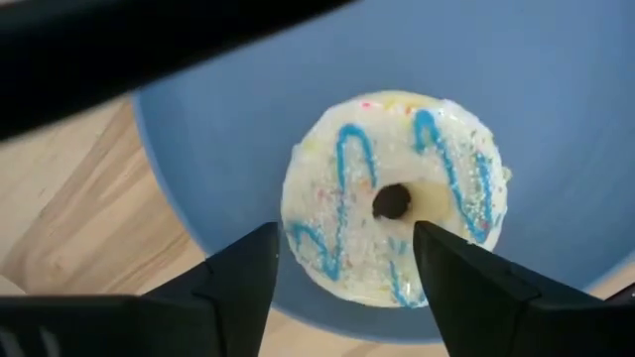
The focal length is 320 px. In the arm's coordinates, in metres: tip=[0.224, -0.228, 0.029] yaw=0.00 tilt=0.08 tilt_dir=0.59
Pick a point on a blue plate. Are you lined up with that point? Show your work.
Blue plate: pixel (556, 118)
Where the gripper would land: (348, 233)
Gap right in the image ≈ 0.093 m
Gap up in the image ≈ 0.035 m
Image right, in the arm's axes = (cos(yaw), sin(yaw)) = (cos(0.00), sin(0.00)) = (1.000, 0.000)
Image up, in the arm's axes = (-sin(yaw), cos(yaw)) = (0.000, 1.000)
Move = gap right × image right + gap up × image up = 0.093 × (1.000, 0.000) + 0.035 × (0.000, 1.000) = (0.093, 0.035) m
New position = tip + move = (0.224, -0.228) + (0.093, 0.035) = (0.317, -0.193) m
Distance to move = √(0.093² + 0.035²) = 0.099 m
Lined up (within 0.02 m)? 0.099 ≥ 0.02, so no
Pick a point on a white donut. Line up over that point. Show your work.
White donut: pixel (394, 198)
Where the gripper would land: (348, 233)
Gap right in the image ≈ 0.017 m
Gap up in the image ≈ 0.010 m
Image right, in the arm's axes = (cos(yaw), sin(yaw)) = (cos(0.00), sin(0.00)) = (1.000, 0.000)
Image up, in the arm's axes = (-sin(yaw), cos(yaw)) = (0.000, 1.000)
Move = gap right × image right + gap up × image up = 0.017 × (1.000, 0.000) + 0.010 × (0.000, 1.000) = (0.017, 0.010) m
New position = tip + move = (0.224, -0.228) + (0.017, 0.010) = (0.241, -0.218) m
Distance to move = √(0.017² + 0.010²) = 0.01972 m
Lined up to begin with (within 0.02 m)? 0.01972 < 0.02, so yes
